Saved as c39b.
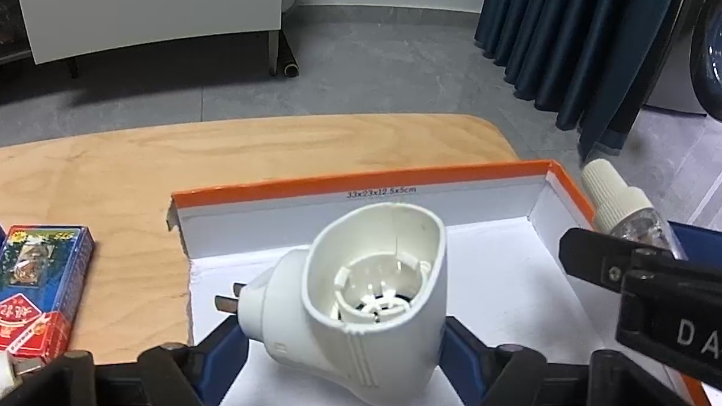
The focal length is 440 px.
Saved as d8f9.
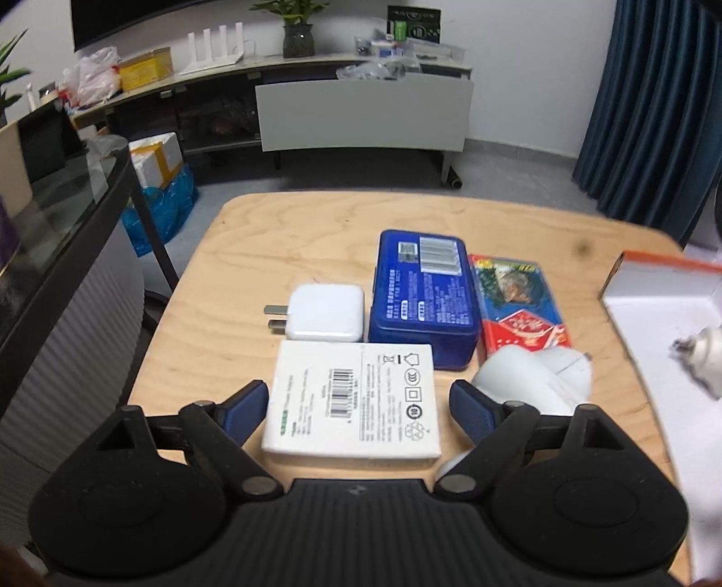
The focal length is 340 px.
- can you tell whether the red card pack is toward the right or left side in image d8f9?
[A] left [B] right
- B
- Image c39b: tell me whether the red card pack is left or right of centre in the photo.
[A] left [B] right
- A
